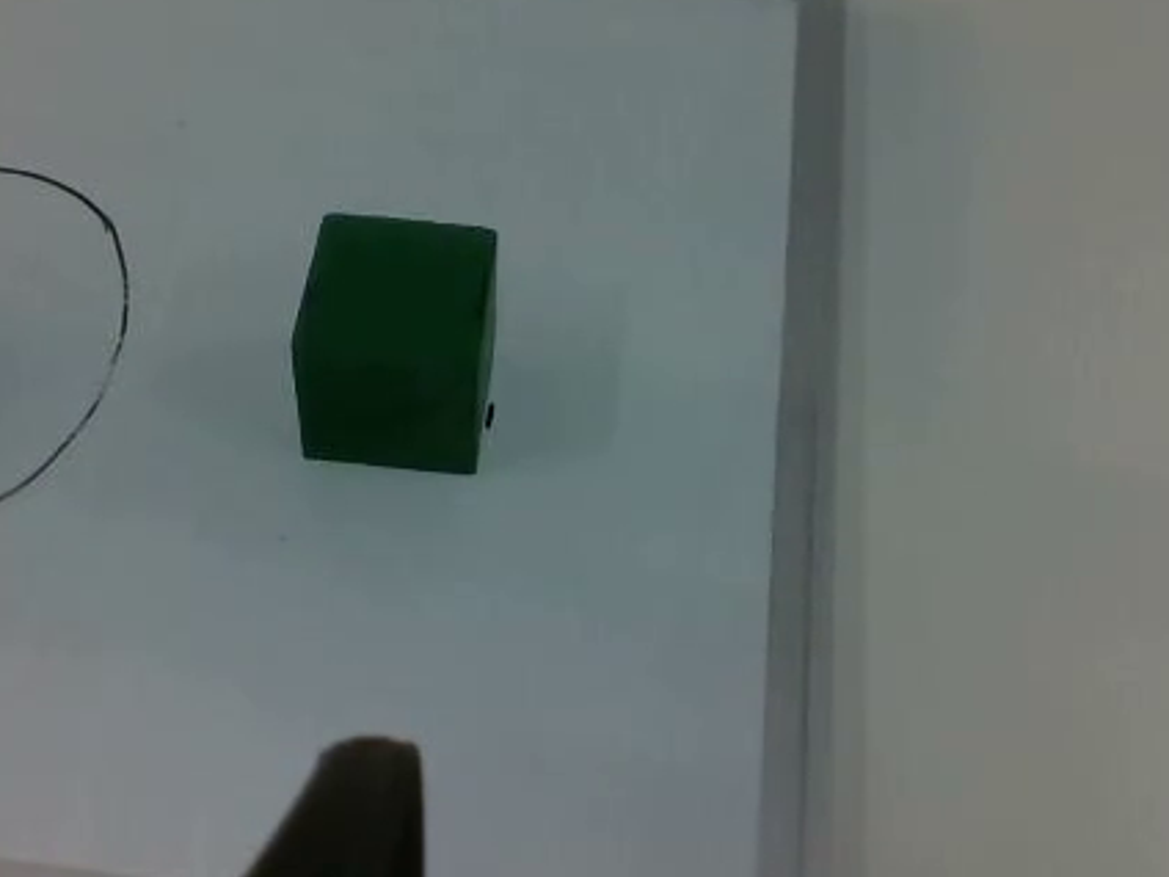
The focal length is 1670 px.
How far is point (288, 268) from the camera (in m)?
0.517
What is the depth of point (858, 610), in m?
0.444
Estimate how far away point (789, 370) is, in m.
0.493
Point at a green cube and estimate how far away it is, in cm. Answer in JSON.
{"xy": [392, 340], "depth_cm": 43.1}
